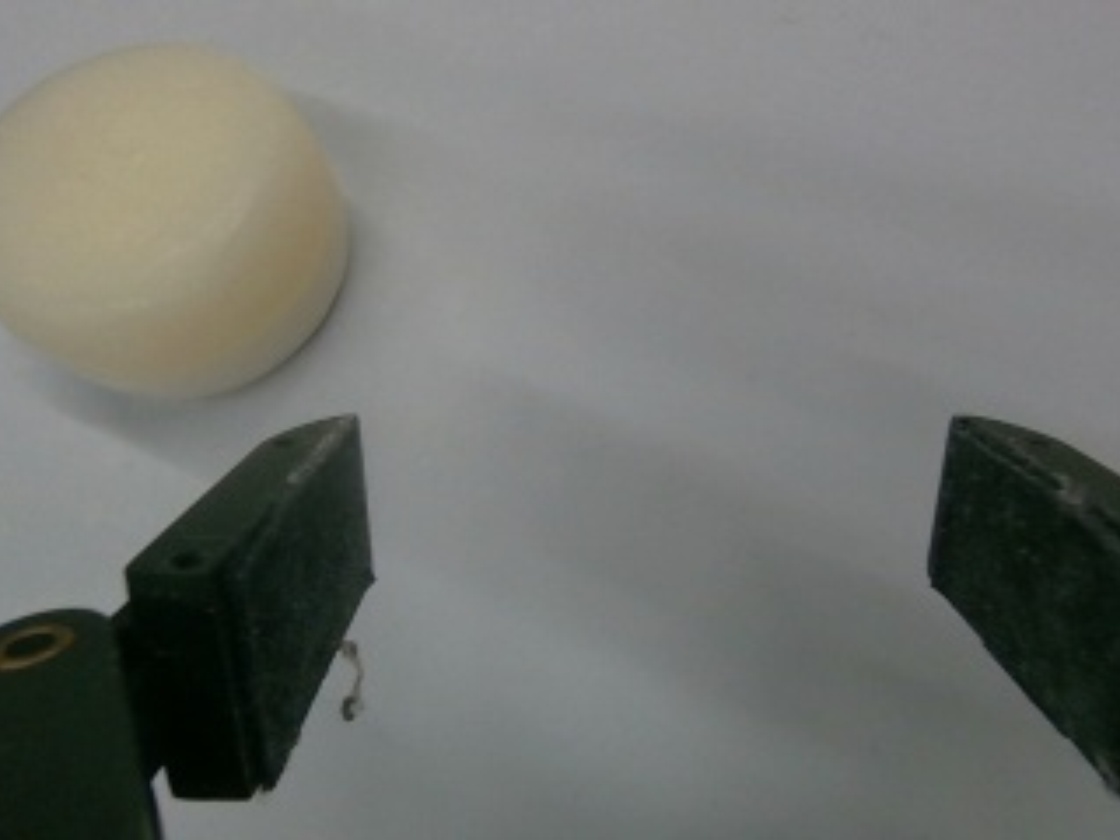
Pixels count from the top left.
gripper aperture needed for the soap? Roughly is fine.
Answer:
7 cm
